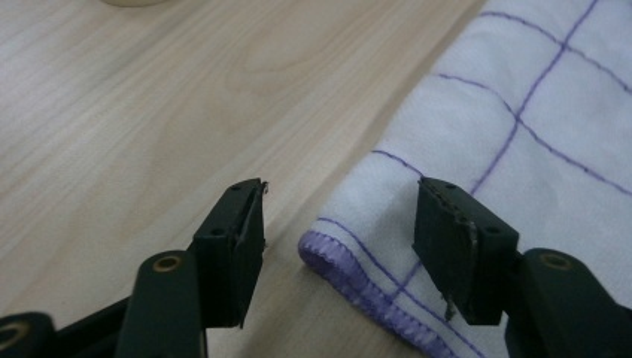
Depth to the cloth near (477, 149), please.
12.3 cm
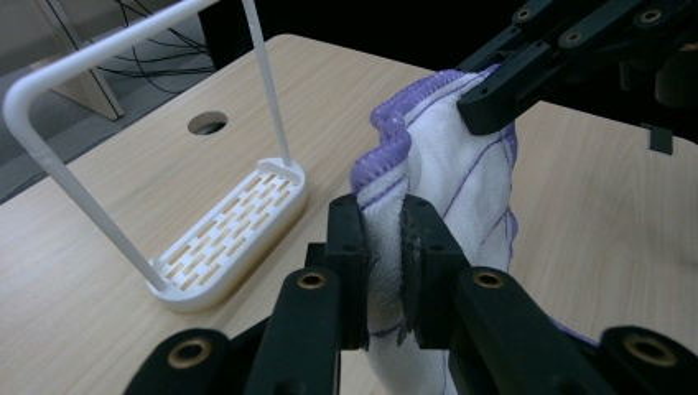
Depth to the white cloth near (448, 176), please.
13.1 cm
